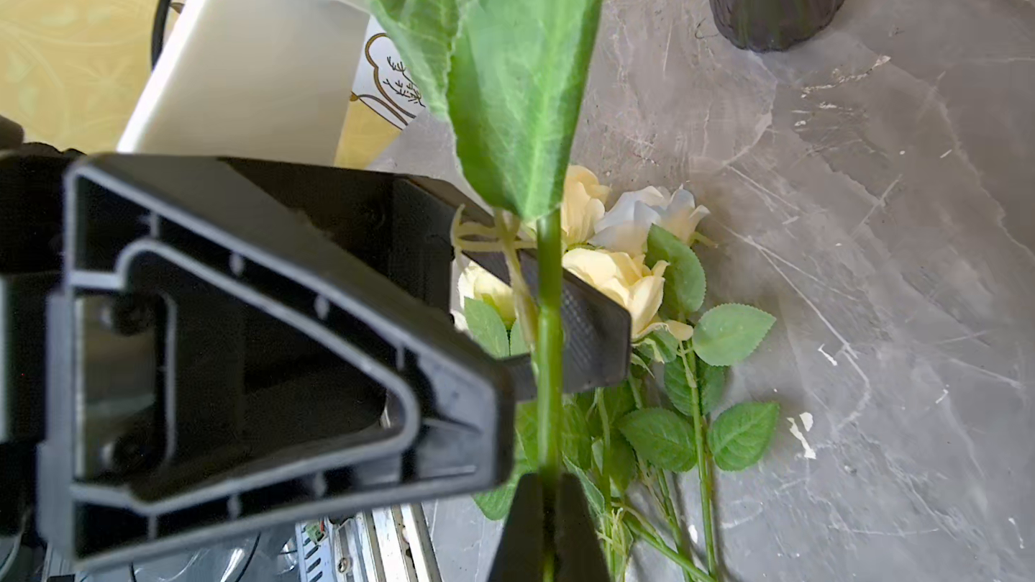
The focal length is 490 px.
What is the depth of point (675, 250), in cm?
31.9
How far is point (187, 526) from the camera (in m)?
0.088
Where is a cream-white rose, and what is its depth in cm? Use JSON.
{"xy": [613, 272], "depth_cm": 29.1}
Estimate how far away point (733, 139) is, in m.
0.393
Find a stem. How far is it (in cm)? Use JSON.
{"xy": [642, 530], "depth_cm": 31.0}
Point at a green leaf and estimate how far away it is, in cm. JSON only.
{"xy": [733, 326], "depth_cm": 30.3}
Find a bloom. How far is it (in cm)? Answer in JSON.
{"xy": [647, 206], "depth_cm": 33.4}
